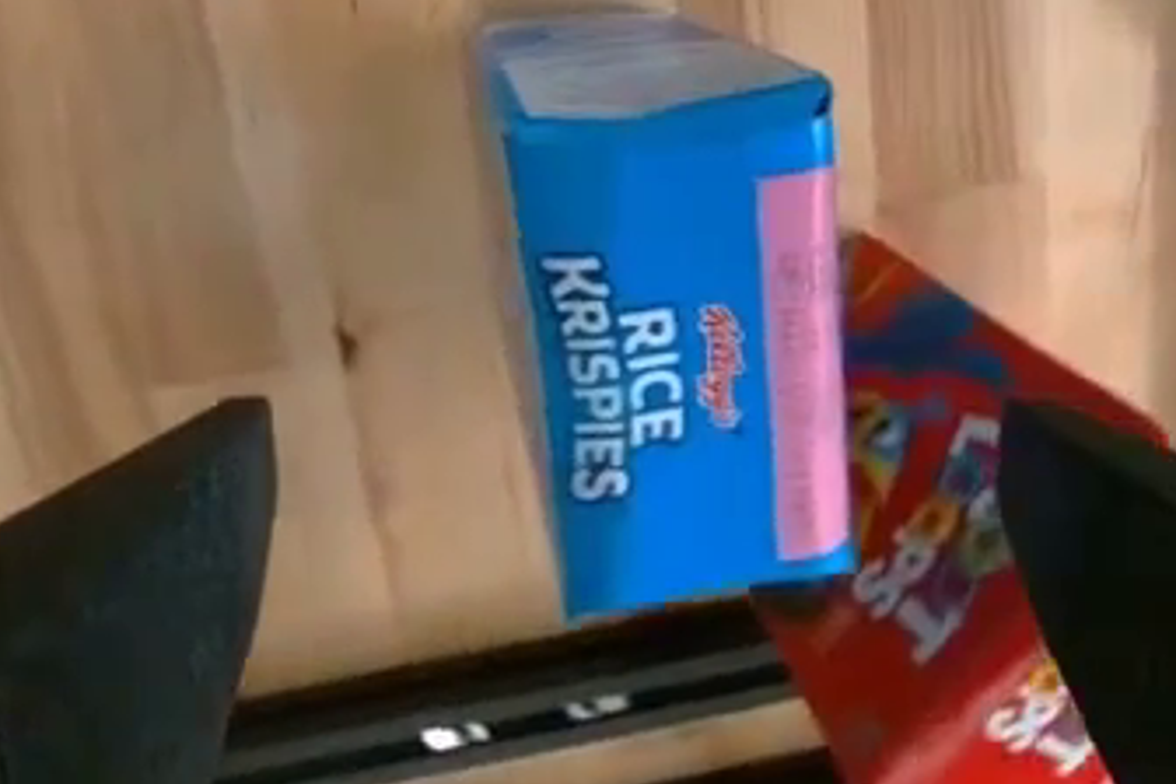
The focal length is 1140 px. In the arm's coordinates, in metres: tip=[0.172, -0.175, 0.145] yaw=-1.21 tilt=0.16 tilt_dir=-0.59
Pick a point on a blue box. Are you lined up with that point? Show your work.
Blue box: pixel (670, 134)
Going straight down, the gripper lands at: (592, 325)
Offset right in the picture ≈ 0.009 m
Offset up in the picture ≈ 0.024 m
Picture right, in the arm's axes = (cos(yaw), sin(yaw)) = (cos(-1.21), sin(-1.21)) = (0.353, -0.936)
Picture up, in the arm's axes = (-sin(yaw), cos(yaw)) = (0.936, 0.353)
Move = offset right × picture right + offset up × picture up = 0.009 × (0.353, -0.936) + 0.024 × (0.936, 0.353) = (0.026, 0.000) m
Target = tip + move = (0.172, -0.175) + (0.026, 0.000) = (0.198, -0.175) m
Distance to move = √(0.026² + 0.000²) = 0.026 m
Lined up (within 0.02 m)? 0.026 ≥ 0.02, so no
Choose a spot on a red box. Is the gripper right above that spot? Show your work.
Red box: pixel (918, 659)
Going straight down, the gripper lands at: (592, 325)
Offset right in the picture ≈ 0.055 m
Offset up in the picture ≈ -0.061 m
Picture right, in the arm's axes = (cos(yaw), sin(yaw)) = (cos(-1.21), sin(-1.21)) = (0.353, -0.936)
Picture up, in the arm's axes = (-sin(yaw), cos(yaw)) = (0.936, 0.353)
Move = offset right × picture right + offset up × picture up = 0.055 × (0.353, -0.936) + (-0.061) × (0.936, 0.353) = (-0.038, -0.073) m
Target = tip + move = (0.172, -0.175) + (-0.038, -0.073) = (0.134, -0.248) m
Distance to move = √((-0.038)² + (-0.073)²) = 0.082 m
Lined up (within 0.02 m)? 0.082 ≥ 0.02, so no
